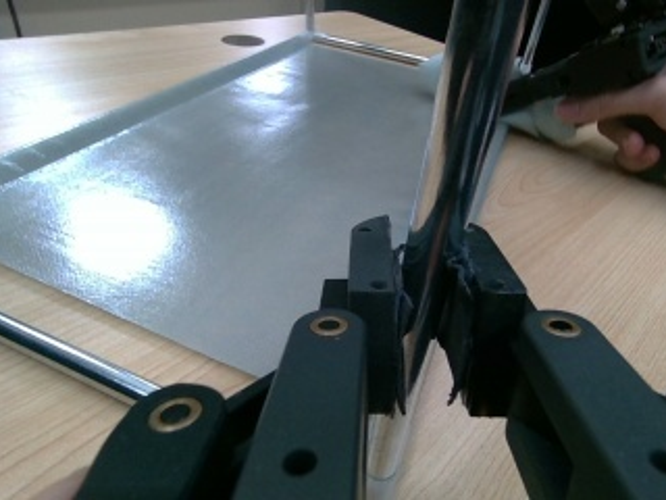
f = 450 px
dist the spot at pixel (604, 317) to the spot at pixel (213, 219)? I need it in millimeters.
213
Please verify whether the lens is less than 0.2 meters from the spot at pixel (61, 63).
No.
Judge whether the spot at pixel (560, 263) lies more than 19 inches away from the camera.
No.
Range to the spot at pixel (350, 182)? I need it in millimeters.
300
